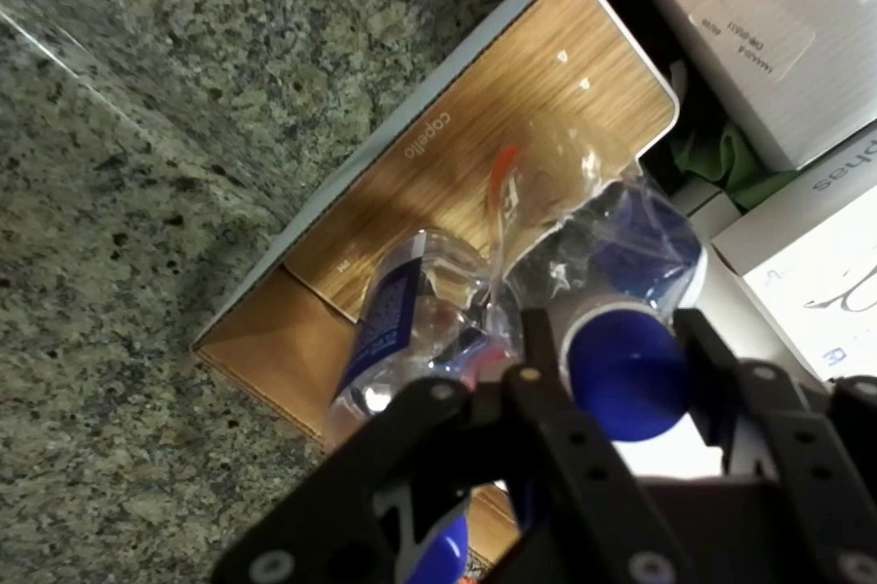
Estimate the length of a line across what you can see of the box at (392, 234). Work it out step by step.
Actual size ~ 23.0 cm
Endpoints: (231, 376), (626, 30)
Size in pixels = sqrt((626 - 231)**2 + (376 - 30)**2) = 525 px
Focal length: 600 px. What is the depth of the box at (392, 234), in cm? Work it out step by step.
Depth = focal length * actual size / size in pixels = 600 * 23.0 / 525 = 26.3 cm
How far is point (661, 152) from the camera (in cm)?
35.0
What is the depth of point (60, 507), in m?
0.425
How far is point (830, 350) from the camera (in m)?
0.299
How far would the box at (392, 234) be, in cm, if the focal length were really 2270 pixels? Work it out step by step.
Depth = focal length * actual size / size in pixels = 2270 * 23.0 / 525 = 99.4 cm
